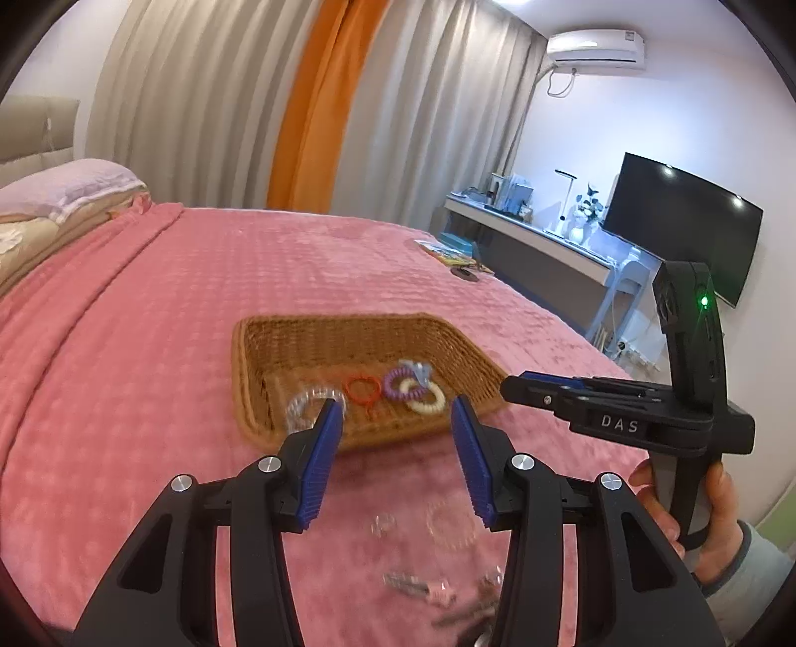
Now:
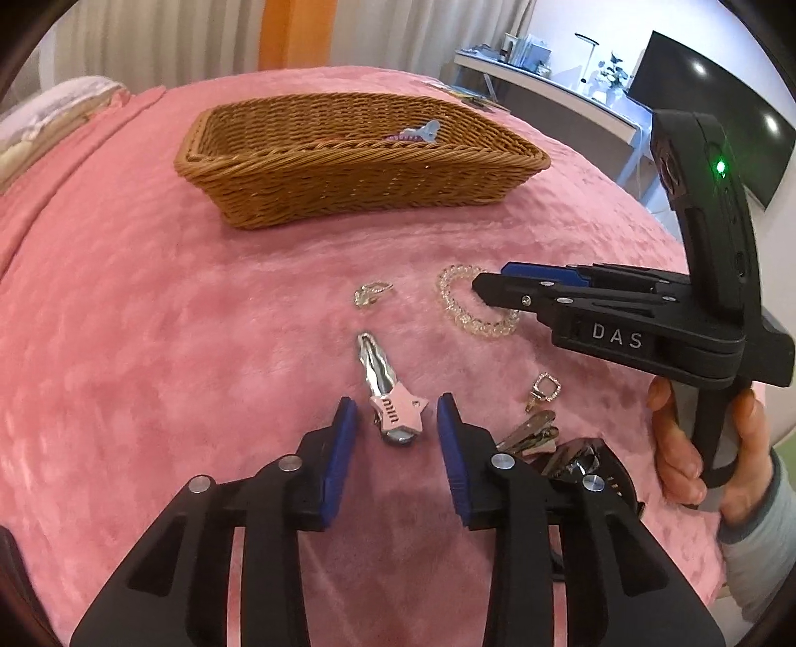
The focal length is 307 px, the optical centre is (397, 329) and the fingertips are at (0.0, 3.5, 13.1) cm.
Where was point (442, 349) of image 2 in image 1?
[426, 561]
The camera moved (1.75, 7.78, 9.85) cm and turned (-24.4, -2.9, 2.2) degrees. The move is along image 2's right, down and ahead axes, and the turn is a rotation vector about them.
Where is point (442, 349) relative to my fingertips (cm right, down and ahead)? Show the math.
Match in image 1: (426, 561)
Lens distortion: too large to triangulate
Depth by eye ≈ 15.0 cm
Right of the camera = (x - centre x) × depth / focal length = (442 - 397) × 15.0 / 307 = 2.2 cm
Down from the camera = (y - centre y) × depth / focal length = (349 - 329) × 15.0 / 307 = 1.0 cm
Offset = (right, down, depth) - fingertips = (2.2, 1.0, 15.0) - (0.0, 3.5, 13.1) = (2.2, -2.5, 1.9) cm
Between the fingers? no
